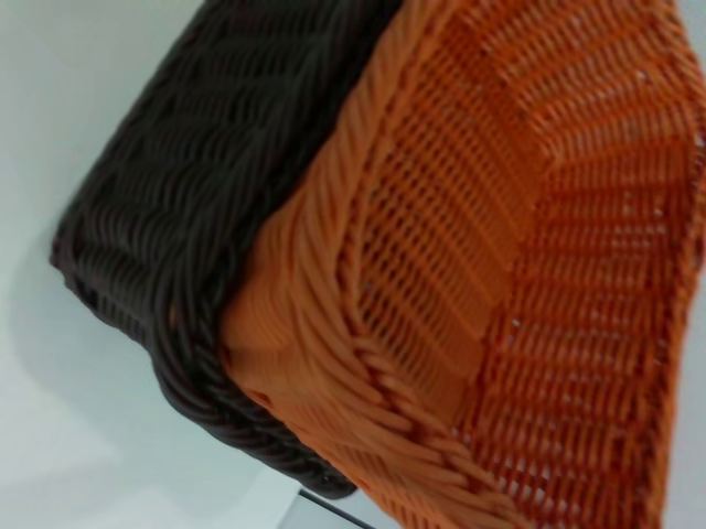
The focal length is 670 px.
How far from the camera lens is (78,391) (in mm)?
265

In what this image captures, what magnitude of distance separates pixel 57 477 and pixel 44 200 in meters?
0.12

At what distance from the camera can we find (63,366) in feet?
0.83

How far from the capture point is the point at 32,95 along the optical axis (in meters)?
0.21

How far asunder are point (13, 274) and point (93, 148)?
5.0 centimetres

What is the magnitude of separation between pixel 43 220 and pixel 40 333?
42 millimetres

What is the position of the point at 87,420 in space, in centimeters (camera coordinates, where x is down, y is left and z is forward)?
(6.3, 11.1, 27.5)

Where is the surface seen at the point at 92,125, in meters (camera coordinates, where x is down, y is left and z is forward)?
(-0.048, 0.092, 0.231)

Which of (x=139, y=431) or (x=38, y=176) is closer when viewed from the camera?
(x=38, y=176)

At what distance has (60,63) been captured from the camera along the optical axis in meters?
0.22

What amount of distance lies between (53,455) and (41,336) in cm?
5.7

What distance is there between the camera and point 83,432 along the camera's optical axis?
275 mm

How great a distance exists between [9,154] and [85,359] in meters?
0.09

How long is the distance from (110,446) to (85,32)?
0.563 ft

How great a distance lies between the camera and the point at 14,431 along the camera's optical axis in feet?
0.81

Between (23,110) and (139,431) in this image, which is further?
(139,431)

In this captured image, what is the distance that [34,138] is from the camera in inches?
8.56

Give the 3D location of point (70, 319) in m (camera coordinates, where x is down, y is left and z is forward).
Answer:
(0.019, 0.107, 0.247)

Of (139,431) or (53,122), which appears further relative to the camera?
(139,431)

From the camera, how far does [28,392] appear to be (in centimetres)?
24.5

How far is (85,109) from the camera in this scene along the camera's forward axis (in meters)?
0.23
